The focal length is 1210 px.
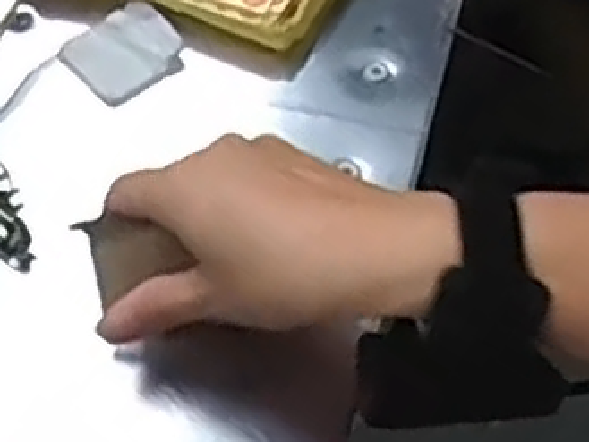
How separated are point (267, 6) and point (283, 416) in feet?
0.652

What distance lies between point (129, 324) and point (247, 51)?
187 millimetres

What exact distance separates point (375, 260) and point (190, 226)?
72 mm

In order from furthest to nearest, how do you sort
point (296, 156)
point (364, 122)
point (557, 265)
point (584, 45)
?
point (584, 45)
point (364, 122)
point (296, 156)
point (557, 265)

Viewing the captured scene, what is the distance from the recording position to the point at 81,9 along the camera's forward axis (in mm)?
613

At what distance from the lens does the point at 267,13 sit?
57.6cm

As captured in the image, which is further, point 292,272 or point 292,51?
point 292,51

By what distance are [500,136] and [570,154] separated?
0.078 m

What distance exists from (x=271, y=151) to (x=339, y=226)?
4.6 centimetres

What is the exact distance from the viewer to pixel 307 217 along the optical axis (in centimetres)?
41.8

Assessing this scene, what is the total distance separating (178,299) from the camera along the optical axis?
1.478ft

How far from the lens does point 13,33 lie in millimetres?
623

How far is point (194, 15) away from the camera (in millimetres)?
594

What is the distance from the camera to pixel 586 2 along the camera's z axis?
3.727 ft

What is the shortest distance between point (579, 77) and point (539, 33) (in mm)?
82

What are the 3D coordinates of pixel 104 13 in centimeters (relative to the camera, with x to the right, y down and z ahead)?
(-9.6, -10.5, 61.2)

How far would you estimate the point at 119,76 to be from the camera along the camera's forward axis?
580 mm

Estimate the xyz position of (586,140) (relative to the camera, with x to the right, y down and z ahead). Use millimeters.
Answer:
(306, -85, 1317)

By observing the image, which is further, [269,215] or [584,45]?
[584,45]

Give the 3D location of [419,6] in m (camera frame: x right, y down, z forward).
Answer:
(0.108, -0.186, 1.068)

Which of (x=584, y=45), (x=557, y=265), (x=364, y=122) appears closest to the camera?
(x=557, y=265)

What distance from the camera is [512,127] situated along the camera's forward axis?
132.0 cm

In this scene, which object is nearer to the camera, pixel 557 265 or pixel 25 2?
pixel 557 265
